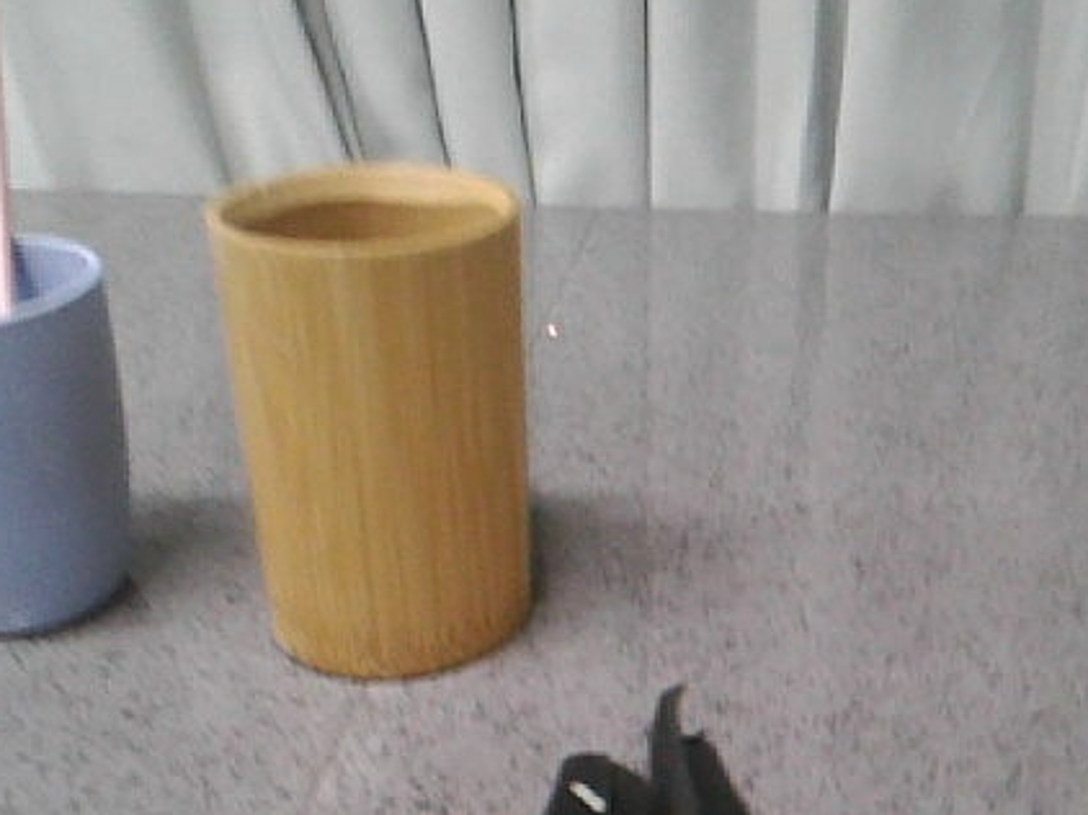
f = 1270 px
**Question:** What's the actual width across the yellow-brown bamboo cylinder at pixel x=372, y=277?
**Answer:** The yellow-brown bamboo cylinder at pixel x=372, y=277: about 3.0 inches.

